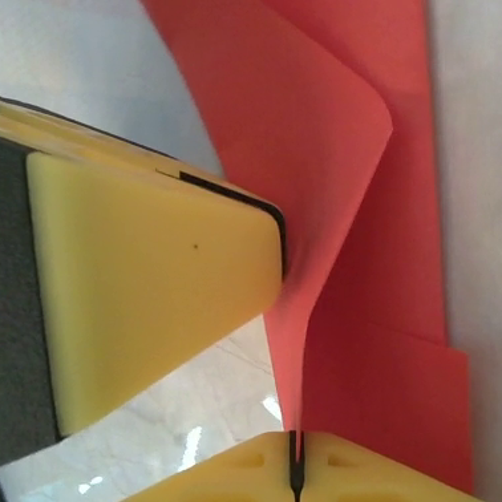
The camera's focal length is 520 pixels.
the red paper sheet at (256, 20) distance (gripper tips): 8.6 cm
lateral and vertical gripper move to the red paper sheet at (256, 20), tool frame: left 0.8 cm, up 7.0 cm
